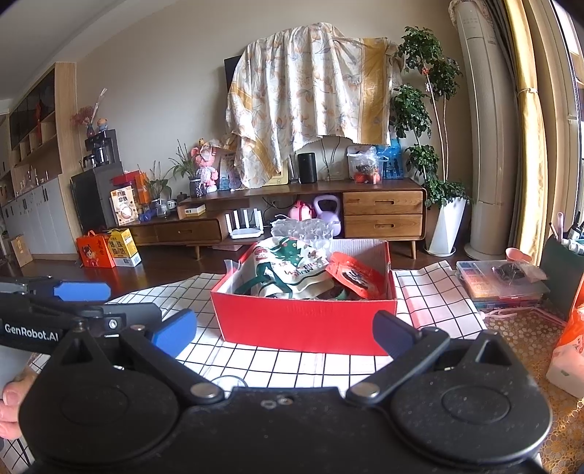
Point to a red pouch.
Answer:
[352, 277]

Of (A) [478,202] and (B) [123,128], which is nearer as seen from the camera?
(A) [478,202]

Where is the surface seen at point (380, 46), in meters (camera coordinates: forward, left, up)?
(1.361, -0.619, 1.338)

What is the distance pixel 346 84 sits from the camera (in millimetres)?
1506

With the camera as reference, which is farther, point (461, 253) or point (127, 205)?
point (127, 205)

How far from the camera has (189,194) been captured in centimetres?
209.2

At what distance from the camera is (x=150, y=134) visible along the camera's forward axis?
200.2 centimetres

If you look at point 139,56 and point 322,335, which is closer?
point 322,335

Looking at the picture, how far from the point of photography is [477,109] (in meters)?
1.190

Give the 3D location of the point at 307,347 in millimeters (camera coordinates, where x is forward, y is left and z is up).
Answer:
(398, -32, -154)

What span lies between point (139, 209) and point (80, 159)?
1.074 metres

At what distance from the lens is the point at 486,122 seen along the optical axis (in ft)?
3.804

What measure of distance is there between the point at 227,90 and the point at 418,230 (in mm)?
1660

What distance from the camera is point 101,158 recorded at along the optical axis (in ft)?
6.406

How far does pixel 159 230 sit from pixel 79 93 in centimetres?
194.5

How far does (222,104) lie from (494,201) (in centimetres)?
198.9

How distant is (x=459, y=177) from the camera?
1505 mm

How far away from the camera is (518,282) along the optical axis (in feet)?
1.226
